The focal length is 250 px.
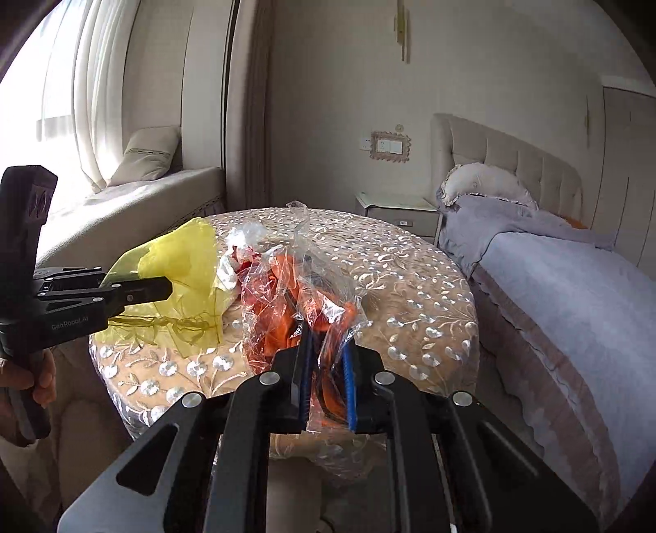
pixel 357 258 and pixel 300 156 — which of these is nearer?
pixel 357 258

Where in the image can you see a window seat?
(135, 200)

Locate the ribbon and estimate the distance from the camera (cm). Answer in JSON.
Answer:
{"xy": [180, 266], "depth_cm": 17.3}

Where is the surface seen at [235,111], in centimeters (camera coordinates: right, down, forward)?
(-41.5, -71.9, 93.1)

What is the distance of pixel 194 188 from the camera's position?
862 mm

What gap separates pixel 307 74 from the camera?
1229 millimetres

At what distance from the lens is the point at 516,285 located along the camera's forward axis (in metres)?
0.773

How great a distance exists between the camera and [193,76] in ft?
2.880

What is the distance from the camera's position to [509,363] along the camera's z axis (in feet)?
2.489

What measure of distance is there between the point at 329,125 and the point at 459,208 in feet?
3.060

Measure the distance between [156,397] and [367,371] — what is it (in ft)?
0.816

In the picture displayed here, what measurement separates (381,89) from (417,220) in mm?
900

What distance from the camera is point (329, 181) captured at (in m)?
1.594

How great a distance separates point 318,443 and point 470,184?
1554 mm

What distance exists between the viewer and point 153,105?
0.948 m

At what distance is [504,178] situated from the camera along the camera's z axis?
1.303 m

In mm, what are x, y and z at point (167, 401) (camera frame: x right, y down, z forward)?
(-168, 138, 198)

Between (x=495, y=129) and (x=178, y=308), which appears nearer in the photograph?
(x=178, y=308)

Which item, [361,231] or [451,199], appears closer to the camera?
[361,231]
